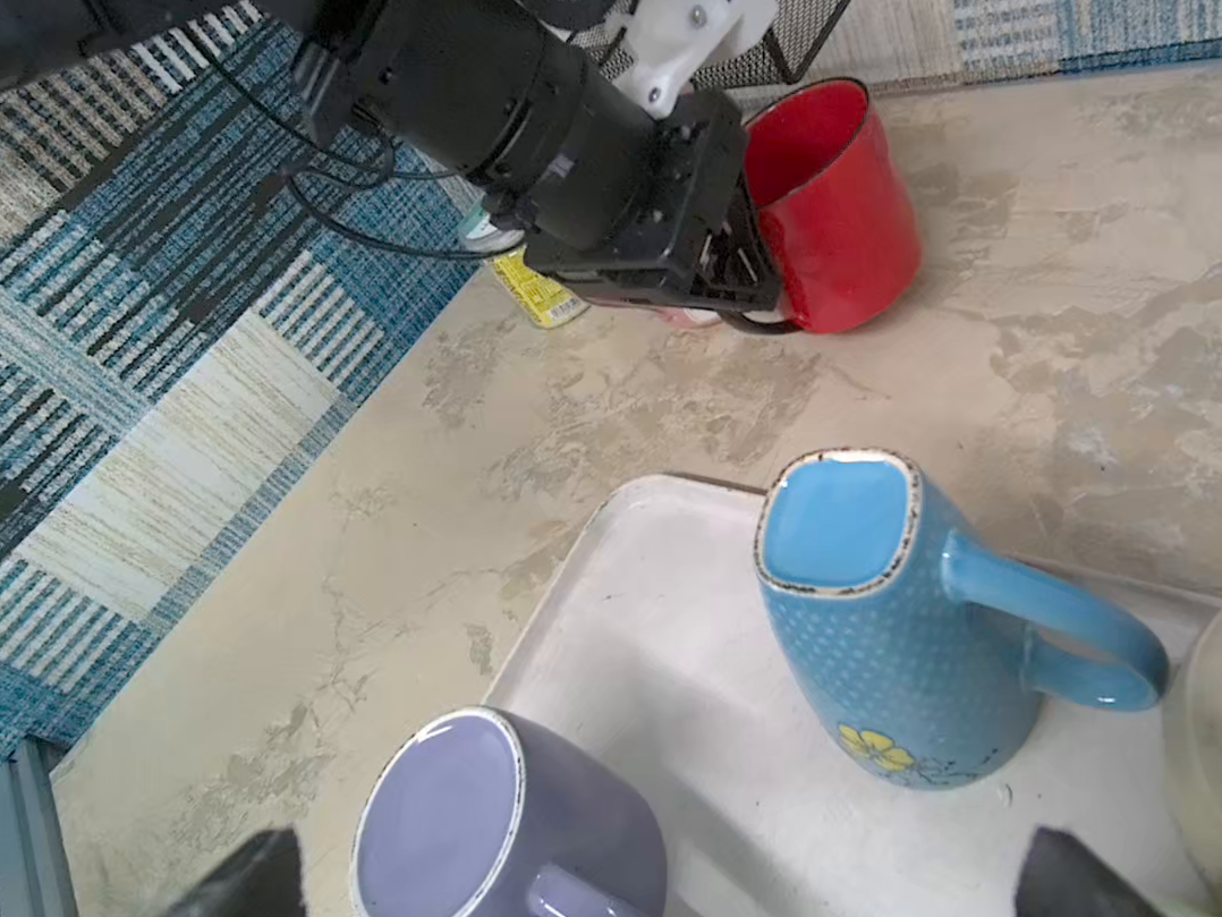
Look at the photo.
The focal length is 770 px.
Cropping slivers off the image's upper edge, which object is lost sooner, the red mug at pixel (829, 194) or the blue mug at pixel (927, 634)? The red mug.
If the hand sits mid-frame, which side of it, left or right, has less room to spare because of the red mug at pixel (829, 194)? Right.
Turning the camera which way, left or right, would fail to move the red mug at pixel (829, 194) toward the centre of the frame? Left.
